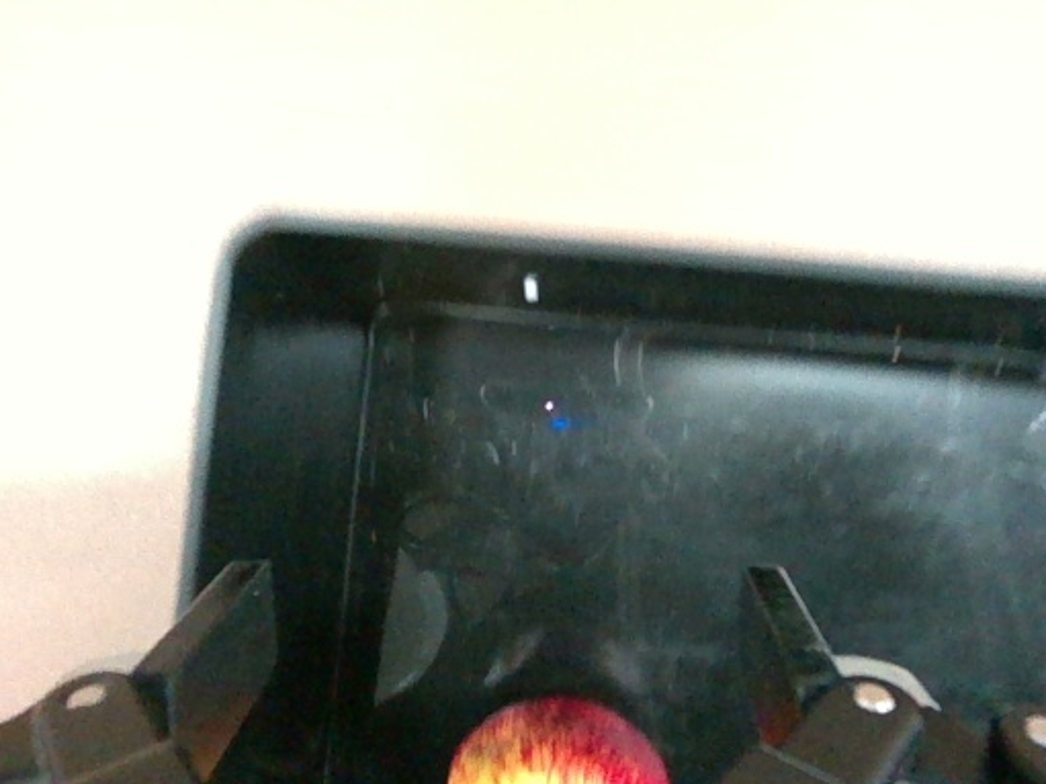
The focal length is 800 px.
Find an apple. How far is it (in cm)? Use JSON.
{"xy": [555, 752], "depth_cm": 20.8}
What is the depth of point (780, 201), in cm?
27.4
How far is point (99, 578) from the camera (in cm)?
27.0
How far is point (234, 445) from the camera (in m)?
0.185
